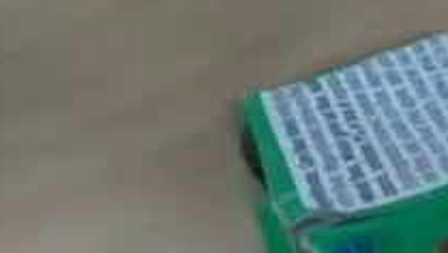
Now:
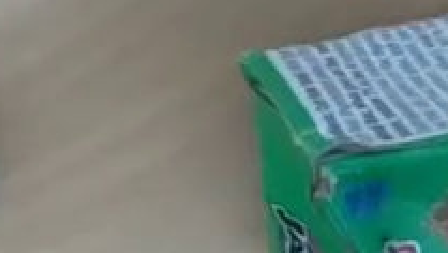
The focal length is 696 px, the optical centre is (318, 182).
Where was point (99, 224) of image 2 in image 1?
[85, 206]
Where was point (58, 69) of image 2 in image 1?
[47, 2]
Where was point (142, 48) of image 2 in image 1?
out of view
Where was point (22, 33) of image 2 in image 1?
out of view
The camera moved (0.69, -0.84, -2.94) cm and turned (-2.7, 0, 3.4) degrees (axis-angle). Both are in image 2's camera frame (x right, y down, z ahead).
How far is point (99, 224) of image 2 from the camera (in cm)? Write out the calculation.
Match in image 1: (85, 206)
Lens distortion: small
Corrected for the turn = (85, 206) rotated by (2.7, 0, -3.4) degrees = (86, 187)
Shift in y = 187 - 224 = -37 px
Pixels from centre = 187 - 182 = 5 px
Depth = (focal length * move down - pixels from centre * move ahead) / shift = (696 * (-0.84) - 5 * (-2.94)) / (-37) = (-584.64 - (-14.7)) / (-37) = -569.94 / (-37) = 15.4 cm
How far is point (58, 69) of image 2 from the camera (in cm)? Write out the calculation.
Match in image 1: (47, 2)
Lens distortion: small
Corrected for the turn = (47, 2) rotated by (2.7, 0, -3.4) degrees = (32, -17)
Shift in y = -17 - 69 = -86 px
Pixels from centre = -17 - 182 = -199 px
Depth = (focal length * move down - pixels from centre * move ahead) / shift = (696 * (-0.84) - (-199) * (-2.94)) / (-86) = (-584.64 - 585.06) / (-86) = -1169.7 / (-86) = 13.6 cm
